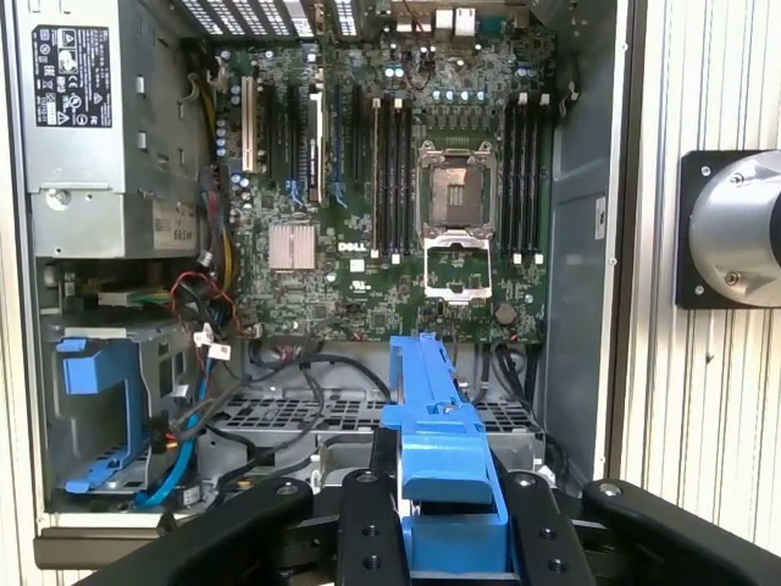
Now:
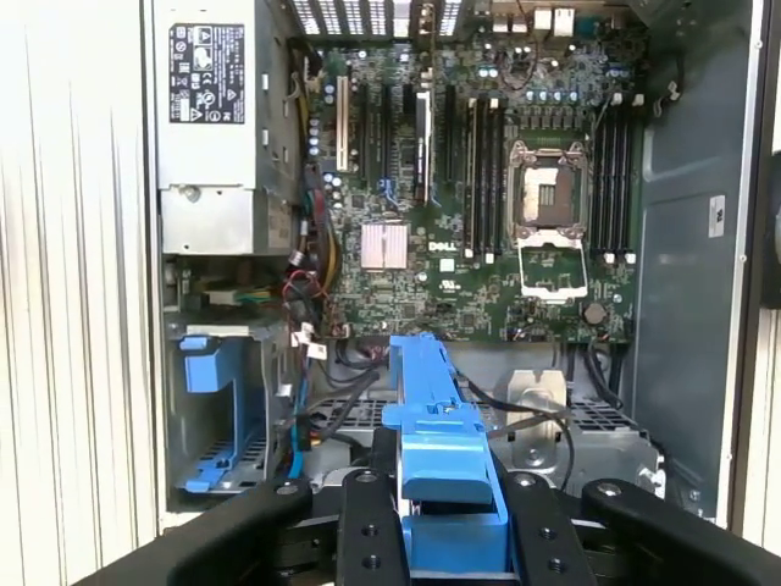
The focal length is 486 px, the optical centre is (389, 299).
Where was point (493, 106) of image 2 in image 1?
[398, 106]
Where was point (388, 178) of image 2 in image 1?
[295, 179]
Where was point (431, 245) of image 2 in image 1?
[340, 246]
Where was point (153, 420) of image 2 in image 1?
[29, 422]
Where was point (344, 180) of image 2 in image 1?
[253, 180]
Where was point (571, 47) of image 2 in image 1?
[477, 46]
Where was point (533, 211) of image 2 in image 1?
[442, 212]
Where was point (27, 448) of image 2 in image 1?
out of view
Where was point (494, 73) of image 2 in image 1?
[400, 73]
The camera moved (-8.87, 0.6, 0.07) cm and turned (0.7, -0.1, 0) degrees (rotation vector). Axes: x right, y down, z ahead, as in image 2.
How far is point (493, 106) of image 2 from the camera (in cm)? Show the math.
In image 1: (398, 106)
Lens distortion: small
With the camera's turn undone = (398, 106) rotated by (-0.7, 0.1, 0) degrees = (399, 113)
Parallax in x = 399 − 493 = -94 px
Pixels from centre = 399 − 389 = 10 px
Depth = (focal length × move right − pixels from centre × move ahead) ÷ parallax = (486 × (-8.87) − 10 × 0.07) ÷ (-94) = (-4310.82 − 0.7) ÷ (-94) = -4311.52 ÷ (-94) = 45.9 cm
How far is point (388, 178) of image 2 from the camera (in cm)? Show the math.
In image 1: (295, 179)
Lens distortion: small
With the camera's turn undone = (295, 179) rotated by (-0.7, 0.1, 0) degrees = (296, 185)
Parallax in x = 296 − 388 = -92 px
Pixels from centre = 296 − 389 = -93 px
Depth = (focal length × move right − pixels from centre × move ahead) ÷ parallax = (486 × (-8.87) − (-93) × 0.07) ÷ (-92) = (-4310.82 − (-6.51)) ÷ (-92) = -4304.31 ÷ (-92) = 46.8 cm
